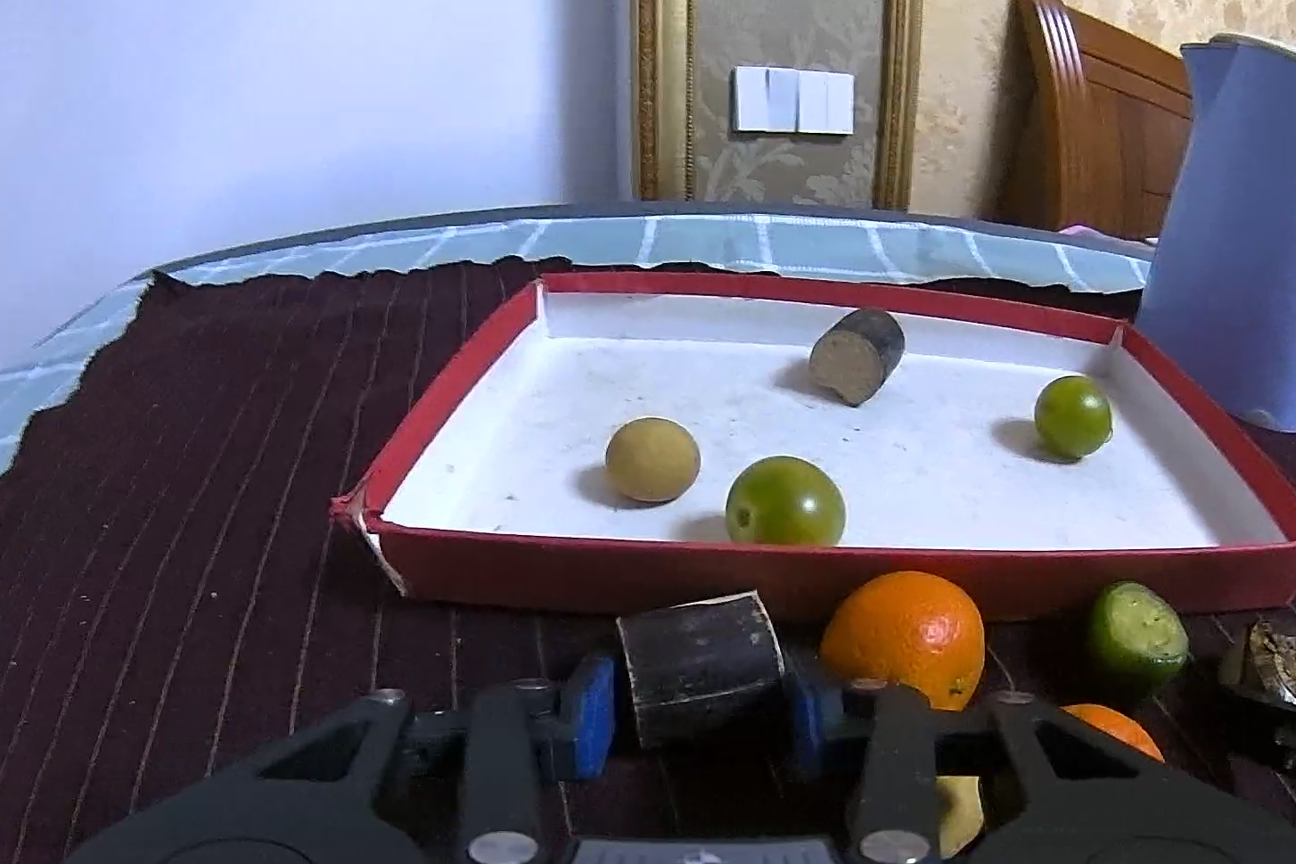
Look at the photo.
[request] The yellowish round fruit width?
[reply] approximately 3.1 centimetres
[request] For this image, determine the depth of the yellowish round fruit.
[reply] approximately 21.1 centimetres
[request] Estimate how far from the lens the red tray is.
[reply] approximately 16.3 centimetres
